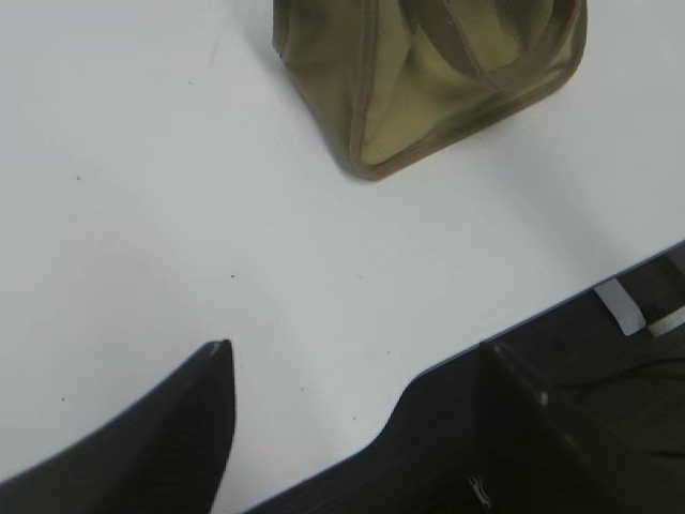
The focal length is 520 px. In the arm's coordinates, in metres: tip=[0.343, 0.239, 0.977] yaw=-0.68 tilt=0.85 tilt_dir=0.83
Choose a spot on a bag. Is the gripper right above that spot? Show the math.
Bag: at (400, 77)
Spot straight below the gripper: (325, 466)
Gap right in the image ≈ 0.036 m
Gap up in the image ≈ 0.204 m
Image right, in the arm's axes = (cos(yaw), sin(yaw)) = (cos(-0.68), sin(-0.68)) = (0.778, -0.629)
Image up, in the arm's axes = (-sin(yaw), cos(yaw)) = (0.629, 0.778)
Move = gap right · image right + gap up · image up = 0.036 · (0.778, -0.629) + 0.204 · (0.629, 0.778) = (0.156, 0.136) m
Goal = tip + move = (0.343, 0.239) + (0.156, 0.136) = (0.499, 0.375) m
Distance to move = √(0.156² + 0.136²) = 0.207 m
Lined up (within 0.02 m)? 0.207 ≥ 0.02, so no
